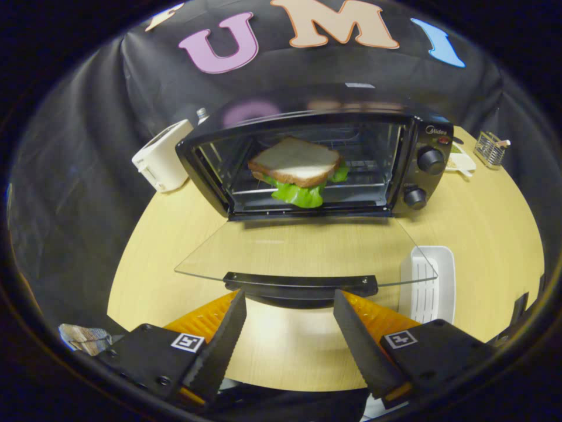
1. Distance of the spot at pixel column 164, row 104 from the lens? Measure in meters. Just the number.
0.551
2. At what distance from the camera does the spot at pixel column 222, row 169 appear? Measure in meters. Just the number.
0.281
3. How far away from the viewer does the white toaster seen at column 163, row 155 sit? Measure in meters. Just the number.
0.391
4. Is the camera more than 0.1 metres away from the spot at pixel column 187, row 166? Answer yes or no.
yes
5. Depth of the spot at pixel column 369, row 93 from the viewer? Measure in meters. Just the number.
0.209
